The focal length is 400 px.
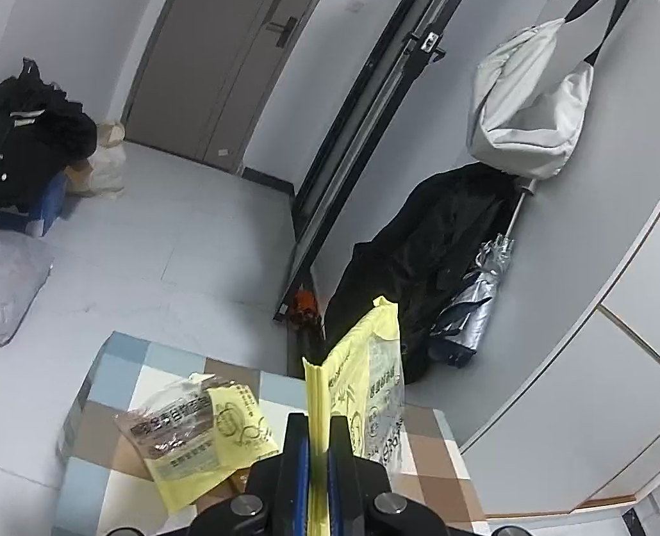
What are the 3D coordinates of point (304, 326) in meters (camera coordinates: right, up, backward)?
(-0.080, -0.185, -1.232)

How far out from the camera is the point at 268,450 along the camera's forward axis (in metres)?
0.325

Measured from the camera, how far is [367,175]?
4.258 ft

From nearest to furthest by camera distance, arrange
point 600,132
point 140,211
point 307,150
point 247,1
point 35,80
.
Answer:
point 600,132, point 35,80, point 140,211, point 247,1, point 307,150

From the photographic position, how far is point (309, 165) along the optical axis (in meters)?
2.506

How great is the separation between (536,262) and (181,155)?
90.36 inches

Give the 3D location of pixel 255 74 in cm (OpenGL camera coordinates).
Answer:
(-42.7, 119.0, -216.8)

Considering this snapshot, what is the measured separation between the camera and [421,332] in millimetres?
618

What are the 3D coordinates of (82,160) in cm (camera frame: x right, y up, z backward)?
(-81.6, 39.6, -111.1)

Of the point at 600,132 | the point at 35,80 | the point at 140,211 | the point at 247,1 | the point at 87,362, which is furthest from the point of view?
the point at 247,1

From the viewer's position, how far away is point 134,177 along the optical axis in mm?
1757

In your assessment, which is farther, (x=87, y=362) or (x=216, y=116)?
(x=216, y=116)

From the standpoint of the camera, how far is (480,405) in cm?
55.4

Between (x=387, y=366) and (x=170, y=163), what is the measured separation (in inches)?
89.92

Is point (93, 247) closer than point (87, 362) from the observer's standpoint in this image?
No

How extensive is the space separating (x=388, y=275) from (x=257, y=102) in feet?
6.590

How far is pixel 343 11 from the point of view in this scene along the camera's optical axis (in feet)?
6.653

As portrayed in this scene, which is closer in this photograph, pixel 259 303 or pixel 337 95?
pixel 259 303

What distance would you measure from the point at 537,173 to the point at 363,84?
176.7 centimetres

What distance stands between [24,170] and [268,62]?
173.7 cm

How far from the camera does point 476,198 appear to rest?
23.03 inches

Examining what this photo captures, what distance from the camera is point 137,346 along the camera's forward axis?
0.365 m

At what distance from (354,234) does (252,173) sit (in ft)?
4.758
